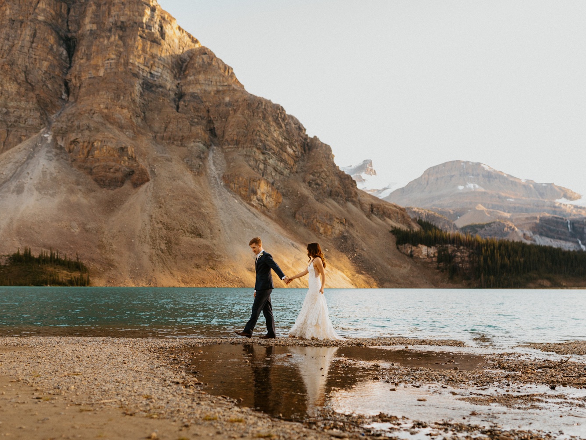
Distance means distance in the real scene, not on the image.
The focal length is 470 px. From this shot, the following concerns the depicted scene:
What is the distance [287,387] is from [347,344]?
25.3 ft

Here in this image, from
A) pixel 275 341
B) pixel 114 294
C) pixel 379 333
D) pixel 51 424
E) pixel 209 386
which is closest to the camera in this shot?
pixel 51 424

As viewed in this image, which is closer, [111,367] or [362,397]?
[362,397]

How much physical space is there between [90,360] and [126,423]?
6369mm

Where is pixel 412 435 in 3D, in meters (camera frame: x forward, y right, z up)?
(6.86, 1.73, -3.13)

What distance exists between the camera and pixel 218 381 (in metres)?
10.1

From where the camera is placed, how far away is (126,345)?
15.9 metres

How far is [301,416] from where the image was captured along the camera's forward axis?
7576 mm

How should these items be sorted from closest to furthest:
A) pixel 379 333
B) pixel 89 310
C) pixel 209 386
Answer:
pixel 209 386 → pixel 379 333 → pixel 89 310

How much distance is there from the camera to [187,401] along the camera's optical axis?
8.18m

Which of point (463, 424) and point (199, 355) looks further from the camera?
point (199, 355)

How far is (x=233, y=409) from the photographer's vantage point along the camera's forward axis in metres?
7.79

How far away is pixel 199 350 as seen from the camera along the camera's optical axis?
14.9m

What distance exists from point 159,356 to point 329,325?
681 centimetres

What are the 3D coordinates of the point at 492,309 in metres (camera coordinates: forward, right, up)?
(49.23, 20.66, -9.27)

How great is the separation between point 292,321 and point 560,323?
1992cm

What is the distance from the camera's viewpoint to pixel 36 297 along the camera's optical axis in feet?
164

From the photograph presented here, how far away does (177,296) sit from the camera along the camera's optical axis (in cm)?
5882

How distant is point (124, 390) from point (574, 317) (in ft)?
134

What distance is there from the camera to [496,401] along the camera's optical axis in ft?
29.7

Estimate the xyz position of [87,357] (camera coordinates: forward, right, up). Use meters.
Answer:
(12.82, -5.68, -3.81)

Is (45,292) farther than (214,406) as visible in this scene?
Yes

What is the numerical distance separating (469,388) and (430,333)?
14205 mm
